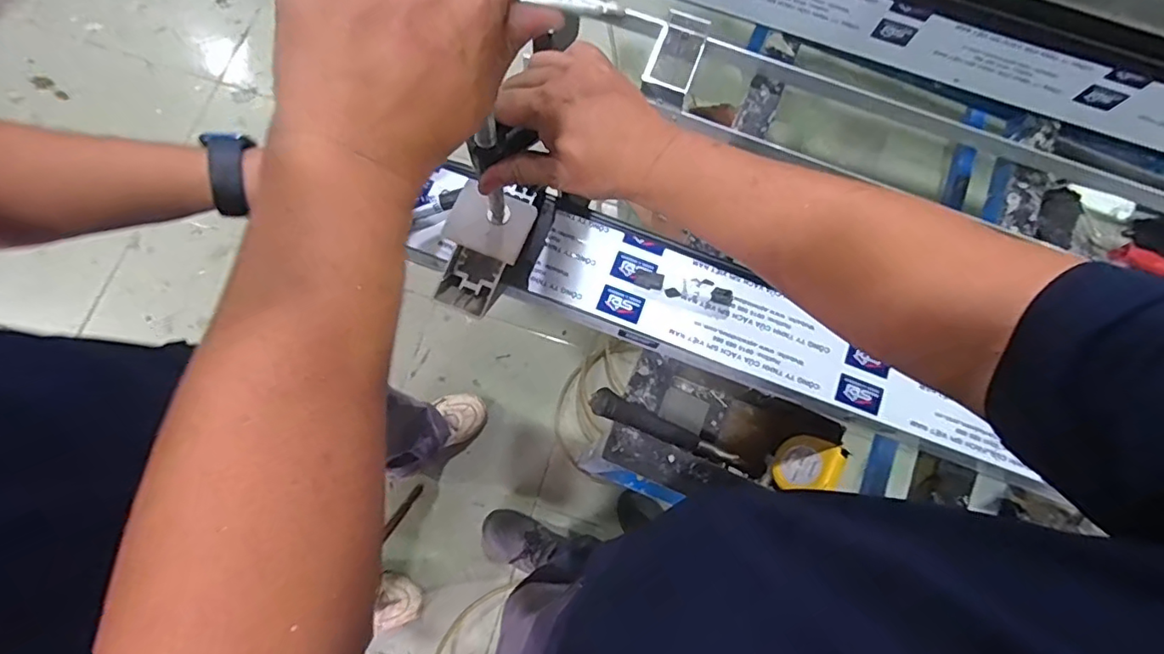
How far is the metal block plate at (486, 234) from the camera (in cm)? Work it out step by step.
Edge pixels: (449, 210), (525, 241)
Physical span ≈ 7.9 cm
Apparent span = √((525 - 449)² + (241 - 210)²) = 82 px
Focal length ≈ 560 px
Depth = focal length × physical span / apparent span = 560 × 7.9 / 82 = 54.0 cm
